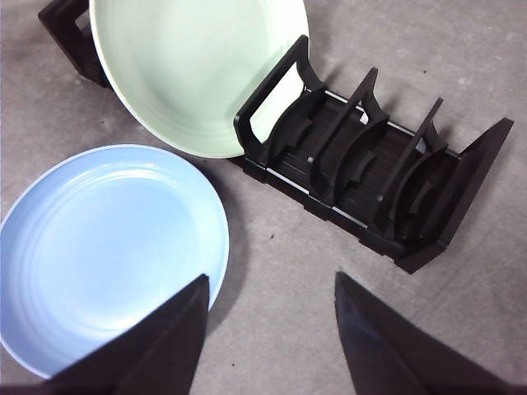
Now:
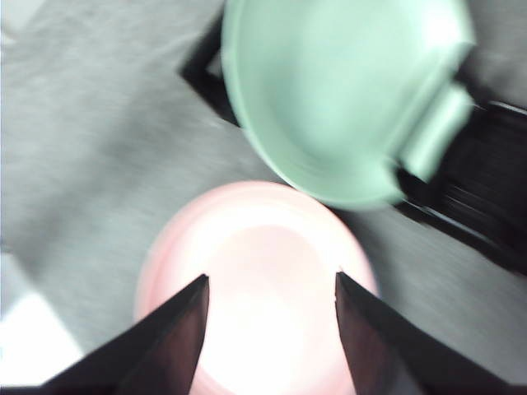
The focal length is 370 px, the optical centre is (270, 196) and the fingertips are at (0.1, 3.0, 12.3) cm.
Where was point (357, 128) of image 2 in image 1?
[215, 97]
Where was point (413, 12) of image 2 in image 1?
[267, 8]
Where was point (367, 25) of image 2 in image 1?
[228, 9]
